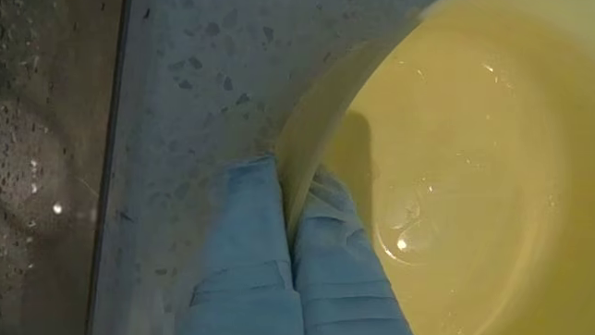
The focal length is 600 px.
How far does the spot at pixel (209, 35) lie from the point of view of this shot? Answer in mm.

around 142 mm

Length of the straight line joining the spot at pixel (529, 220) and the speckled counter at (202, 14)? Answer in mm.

around 129 mm

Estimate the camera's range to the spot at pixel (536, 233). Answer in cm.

around 20.6 cm

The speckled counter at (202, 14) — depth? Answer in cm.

around 14.0 cm

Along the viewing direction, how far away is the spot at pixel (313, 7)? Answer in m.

around 0.158 m

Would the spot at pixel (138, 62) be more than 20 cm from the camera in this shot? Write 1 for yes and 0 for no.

0

